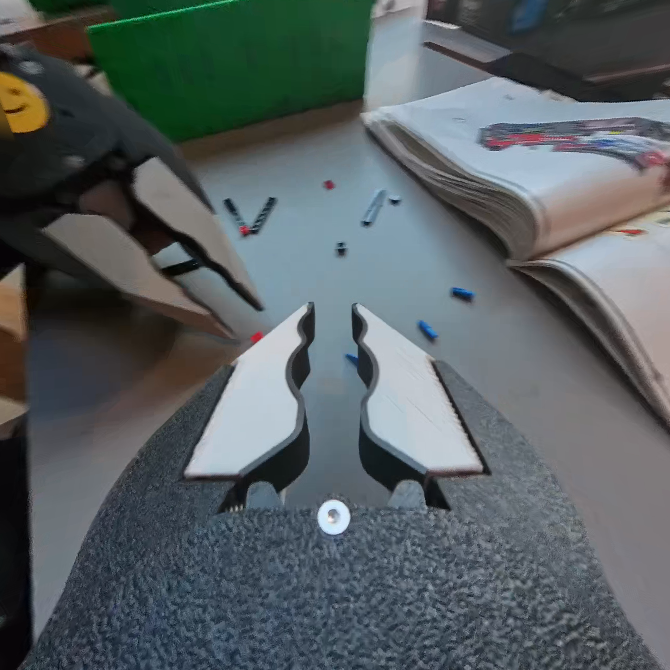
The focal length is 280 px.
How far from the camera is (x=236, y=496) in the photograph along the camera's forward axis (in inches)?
2.39

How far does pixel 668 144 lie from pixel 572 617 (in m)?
0.301

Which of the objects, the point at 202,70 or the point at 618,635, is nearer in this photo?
the point at 618,635

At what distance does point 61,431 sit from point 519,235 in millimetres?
327

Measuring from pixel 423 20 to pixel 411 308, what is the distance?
0.604m

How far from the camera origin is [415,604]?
4.1 cm

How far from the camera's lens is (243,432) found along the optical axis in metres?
0.072

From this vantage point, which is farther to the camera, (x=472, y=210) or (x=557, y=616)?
(x=472, y=210)

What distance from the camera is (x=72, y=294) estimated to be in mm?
236

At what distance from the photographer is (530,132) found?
24.8 centimetres

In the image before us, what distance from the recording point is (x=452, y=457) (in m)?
0.066

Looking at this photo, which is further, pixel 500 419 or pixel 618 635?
pixel 500 419

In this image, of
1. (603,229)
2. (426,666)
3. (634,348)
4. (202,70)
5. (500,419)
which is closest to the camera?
(426,666)

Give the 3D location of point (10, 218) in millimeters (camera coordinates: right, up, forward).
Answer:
(-147, 53, 130)

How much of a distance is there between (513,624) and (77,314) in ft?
0.982

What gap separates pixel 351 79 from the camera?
1.133 feet

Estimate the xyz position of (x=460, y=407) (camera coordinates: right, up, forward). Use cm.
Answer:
(3.5, -2.0, 7.9)

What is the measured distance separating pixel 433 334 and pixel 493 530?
0.142 metres

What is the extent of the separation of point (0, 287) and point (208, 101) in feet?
2.630

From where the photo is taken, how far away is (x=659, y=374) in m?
0.151

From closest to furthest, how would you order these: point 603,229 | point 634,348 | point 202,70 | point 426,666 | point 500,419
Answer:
point 426,666
point 500,419
point 634,348
point 603,229
point 202,70

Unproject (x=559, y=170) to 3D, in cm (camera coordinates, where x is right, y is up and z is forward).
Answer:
(15.3, 11.1, 19.2)

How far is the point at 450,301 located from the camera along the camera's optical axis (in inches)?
8.04
